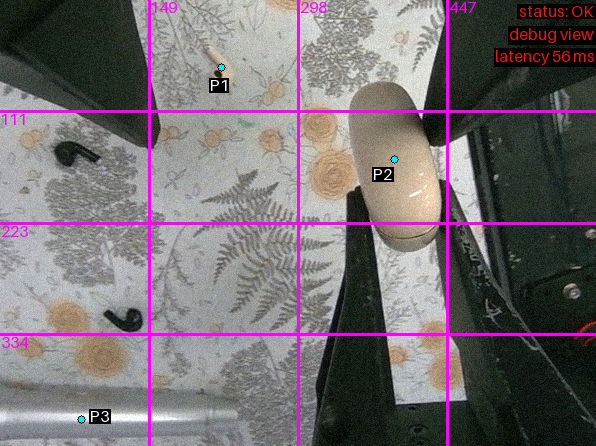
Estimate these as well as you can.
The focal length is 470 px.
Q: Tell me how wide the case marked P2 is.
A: That'd be about 2.3 cm.
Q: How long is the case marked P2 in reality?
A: close to 5.4 cm
